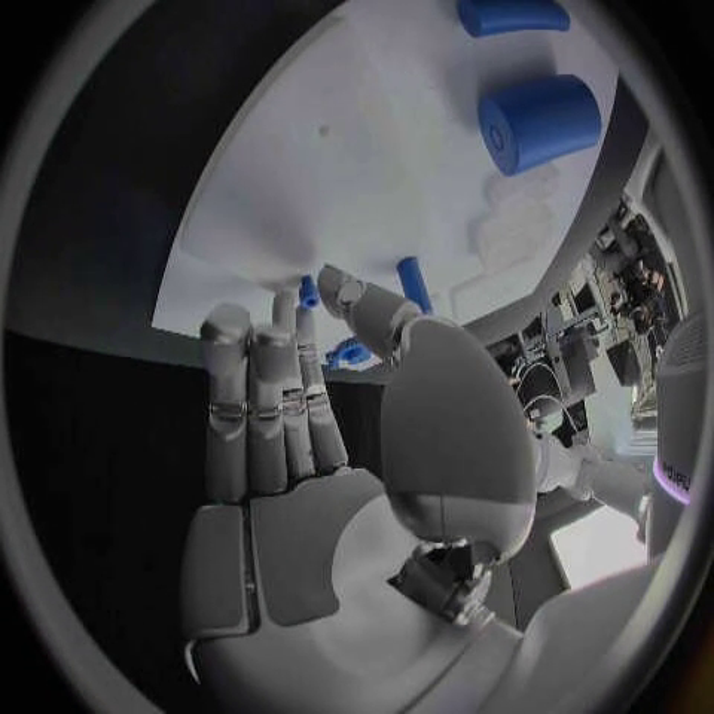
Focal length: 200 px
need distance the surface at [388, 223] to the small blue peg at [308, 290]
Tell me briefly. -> Approximately 6.2 cm.
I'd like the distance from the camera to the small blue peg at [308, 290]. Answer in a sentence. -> I'd say 12.7 cm.
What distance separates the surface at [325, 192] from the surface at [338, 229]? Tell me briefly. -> roughly 2.4 cm
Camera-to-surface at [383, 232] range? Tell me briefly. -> About 12.0 cm from the camera.
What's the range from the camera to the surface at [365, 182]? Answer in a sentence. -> It's about 8.8 cm away.
